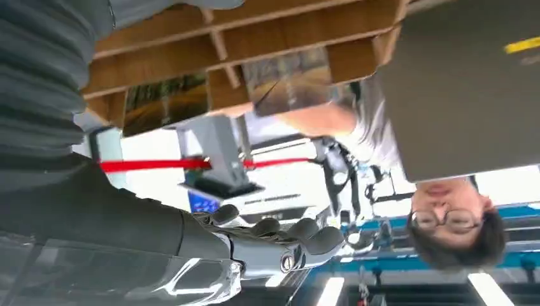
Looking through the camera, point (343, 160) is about 200 centimeters away.
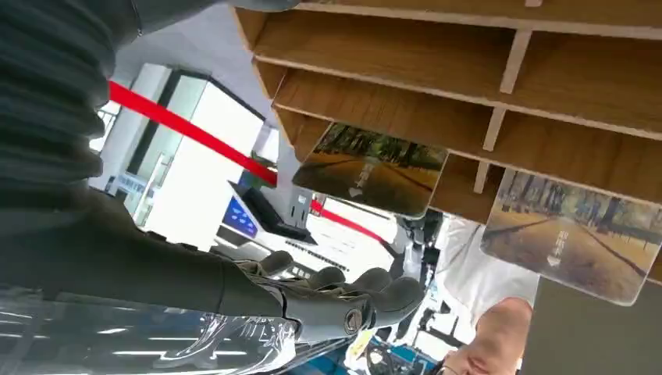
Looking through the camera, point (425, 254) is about 198 centimeters away.
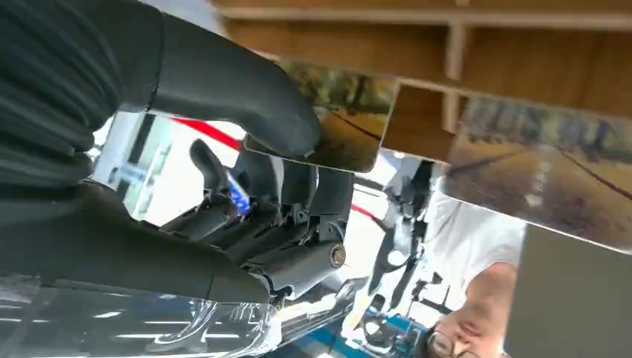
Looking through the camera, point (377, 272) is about 193 centimeters away.
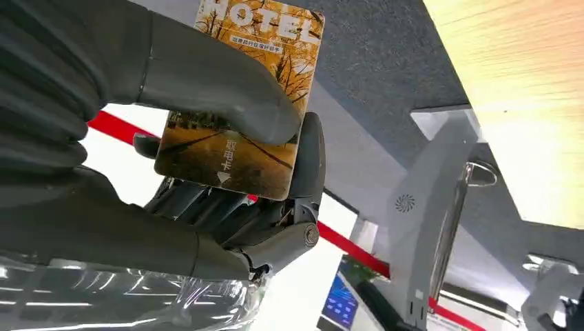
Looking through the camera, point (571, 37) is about 19 centimeters away.
